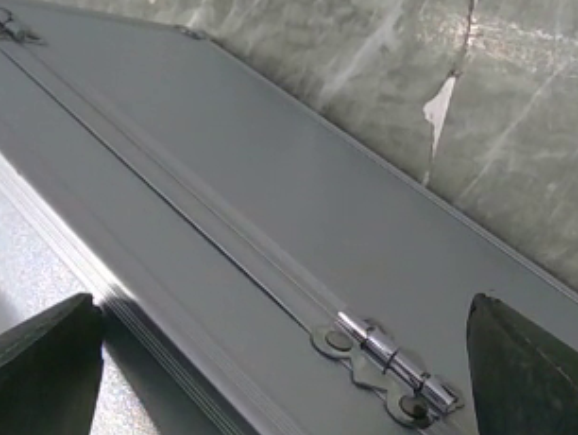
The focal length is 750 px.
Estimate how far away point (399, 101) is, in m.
0.289
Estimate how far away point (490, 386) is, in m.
0.130
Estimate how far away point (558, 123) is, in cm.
25.0
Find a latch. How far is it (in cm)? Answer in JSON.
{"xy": [420, 398], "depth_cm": 15.0}
